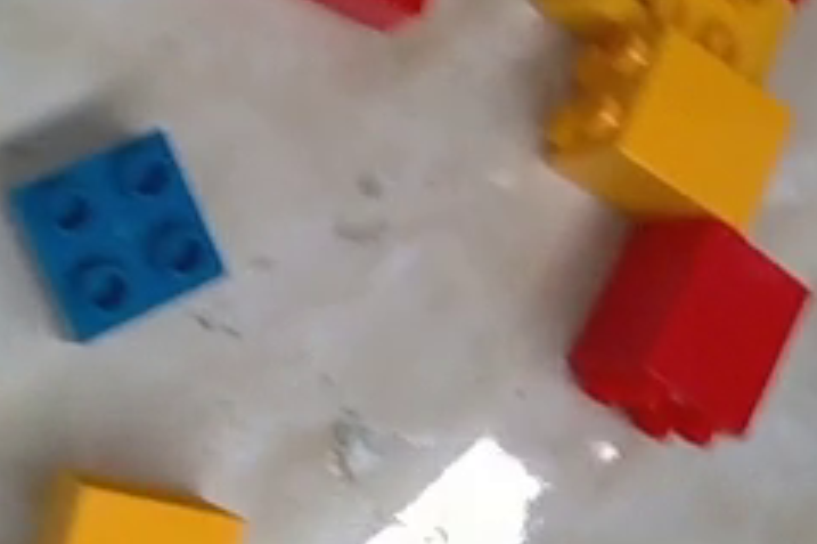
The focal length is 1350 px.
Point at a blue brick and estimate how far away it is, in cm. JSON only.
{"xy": [111, 230], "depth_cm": 25.3}
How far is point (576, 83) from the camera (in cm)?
31.3
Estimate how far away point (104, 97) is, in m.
0.274
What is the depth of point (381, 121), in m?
0.298
